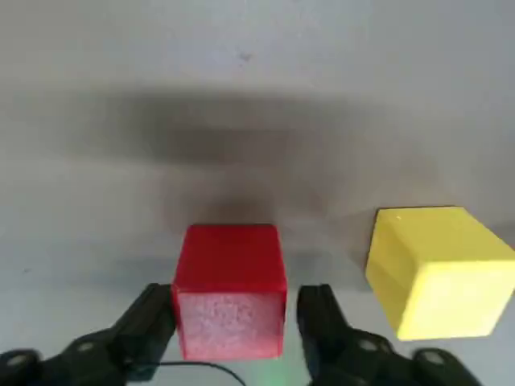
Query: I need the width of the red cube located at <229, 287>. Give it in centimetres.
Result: 4.5
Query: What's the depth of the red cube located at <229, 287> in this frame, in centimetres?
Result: 12.4
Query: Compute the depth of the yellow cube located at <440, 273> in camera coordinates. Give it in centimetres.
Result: 13.2
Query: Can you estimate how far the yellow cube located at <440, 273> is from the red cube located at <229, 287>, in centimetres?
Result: 8.9
